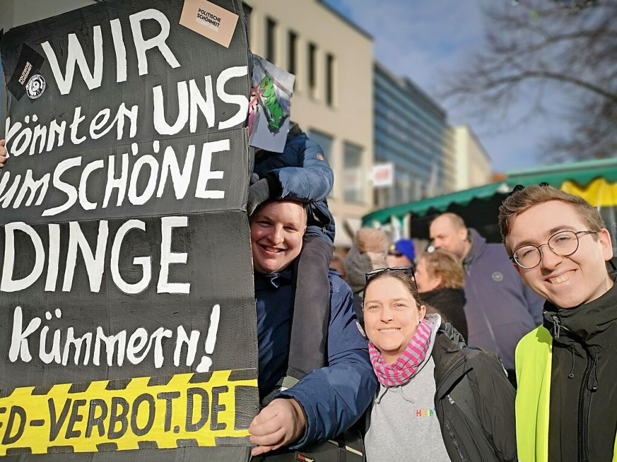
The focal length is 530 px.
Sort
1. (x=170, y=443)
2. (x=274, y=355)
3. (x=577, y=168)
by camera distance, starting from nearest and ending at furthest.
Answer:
(x=170, y=443) → (x=274, y=355) → (x=577, y=168)

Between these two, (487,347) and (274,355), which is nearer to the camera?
(274,355)

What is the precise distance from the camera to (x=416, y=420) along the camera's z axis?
6.45 feet

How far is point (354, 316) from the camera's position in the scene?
2146mm

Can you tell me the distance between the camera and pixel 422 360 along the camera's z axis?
204 centimetres

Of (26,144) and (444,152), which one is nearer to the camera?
(26,144)

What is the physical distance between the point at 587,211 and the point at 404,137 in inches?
1757

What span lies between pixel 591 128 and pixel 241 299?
11.8 m

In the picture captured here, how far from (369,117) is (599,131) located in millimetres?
11296

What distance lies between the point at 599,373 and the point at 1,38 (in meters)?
2.45

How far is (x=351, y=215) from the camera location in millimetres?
19750

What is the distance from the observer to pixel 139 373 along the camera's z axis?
173cm

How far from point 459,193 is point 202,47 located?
520cm

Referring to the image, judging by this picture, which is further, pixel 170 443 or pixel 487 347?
pixel 487 347

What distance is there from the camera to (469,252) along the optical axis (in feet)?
12.6

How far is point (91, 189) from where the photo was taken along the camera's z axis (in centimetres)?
187

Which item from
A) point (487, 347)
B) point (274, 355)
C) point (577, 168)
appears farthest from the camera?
point (577, 168)

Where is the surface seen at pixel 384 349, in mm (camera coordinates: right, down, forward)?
(288, 446, 2018)

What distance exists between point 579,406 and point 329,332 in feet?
2.82

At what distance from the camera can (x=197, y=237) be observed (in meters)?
1.71

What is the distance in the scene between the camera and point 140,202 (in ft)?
5.86

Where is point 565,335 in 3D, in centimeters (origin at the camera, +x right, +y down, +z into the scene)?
(83, 34, 172)

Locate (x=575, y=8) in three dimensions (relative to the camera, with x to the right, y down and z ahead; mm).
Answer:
(3182, -2661, 6375)
